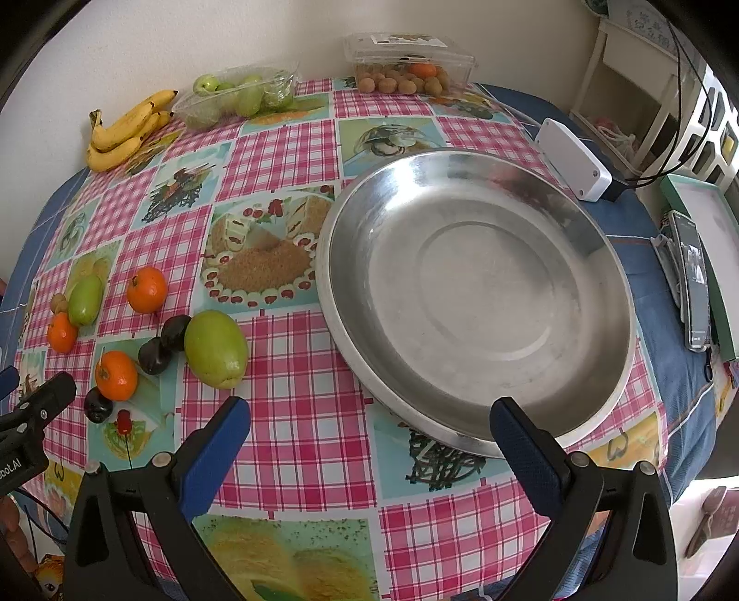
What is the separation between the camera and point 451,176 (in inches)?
8.32

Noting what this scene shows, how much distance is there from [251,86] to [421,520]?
0.461 m

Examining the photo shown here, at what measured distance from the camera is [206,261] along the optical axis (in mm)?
198

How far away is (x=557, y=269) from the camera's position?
0.624 feet

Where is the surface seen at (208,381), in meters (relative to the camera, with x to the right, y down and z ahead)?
(-0.089, 0.036, 0.138)

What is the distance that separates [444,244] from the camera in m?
0.199

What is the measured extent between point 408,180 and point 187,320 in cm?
19.0

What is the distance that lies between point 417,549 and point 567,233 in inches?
10.19

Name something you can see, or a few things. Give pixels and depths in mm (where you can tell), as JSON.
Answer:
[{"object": "phone", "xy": [693, 285]}, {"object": "empty steel dish", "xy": [476, 296], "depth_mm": 182}, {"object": "white box", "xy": [573, 160], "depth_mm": 219}]

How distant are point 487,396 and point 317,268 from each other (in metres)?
0.123

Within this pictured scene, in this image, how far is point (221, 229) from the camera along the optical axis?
0.209 meters

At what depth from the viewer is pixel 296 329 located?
0.174m

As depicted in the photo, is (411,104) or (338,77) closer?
(411,104)

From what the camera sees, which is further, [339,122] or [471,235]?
[339,122]

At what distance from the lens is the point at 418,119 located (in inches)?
10.83

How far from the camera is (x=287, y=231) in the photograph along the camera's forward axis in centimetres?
20.6

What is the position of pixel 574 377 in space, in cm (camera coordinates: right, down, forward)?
(14.1, 4.1, 15.2)

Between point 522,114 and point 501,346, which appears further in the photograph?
point 522,114
